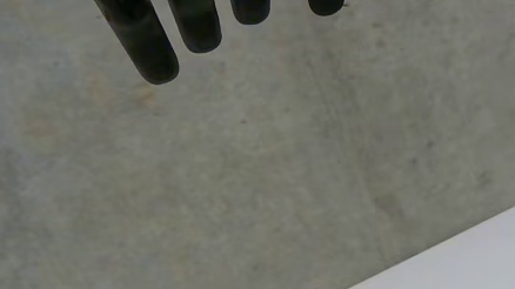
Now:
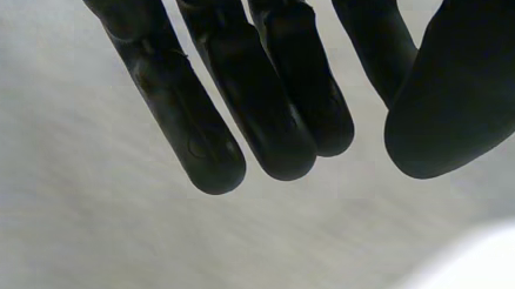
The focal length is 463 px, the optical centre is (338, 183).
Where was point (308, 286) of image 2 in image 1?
[502, 158]
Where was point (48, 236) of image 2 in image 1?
[322, 99]
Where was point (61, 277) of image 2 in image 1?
[329, 130]
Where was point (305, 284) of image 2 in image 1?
[499, 157]
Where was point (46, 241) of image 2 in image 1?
[320, 103]
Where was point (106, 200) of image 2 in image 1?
[360, 74]
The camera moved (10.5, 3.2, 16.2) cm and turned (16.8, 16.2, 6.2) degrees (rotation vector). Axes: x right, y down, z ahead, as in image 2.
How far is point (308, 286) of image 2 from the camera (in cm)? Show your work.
Match in image 1: (502, 158)
Lens distortion: small
Corrected for the turn = (502, 158) rotated by (-16.8, -16.2, -6.2) degrees = (370, 284)
Parallax in x = 370 - 308 = 62 px
Pixels from centre = 370 - 338 = 32 px
Depth = (focal length * move right - pixels from centre * move ahead) / parallax = (463 * 10.5 - 32 * 16.2) / 62 = (4861.5 - 518.4) / 62 = 4343.1 / 62 = 70.1 cm
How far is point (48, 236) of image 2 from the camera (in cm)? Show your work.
Match in image 1: (322, 99)
Lens distortion: small
Corrected for the turn = (322, 99) rotated by (-16.8, -16.2, -6.2) degrees = (184, 246)
Parallax in x = 184 - 48 = 136 px
Pixels from centre = 184 - 338 = -154 px
Depth = (focal length * move right - pixels from centre * move ahead) / parallax = (463 * 10.5 - (-154) * 16.2) / 136 = (4861.5 - (-2494.8)) / 136 = 7356.3 / 136 = 54.1 cm
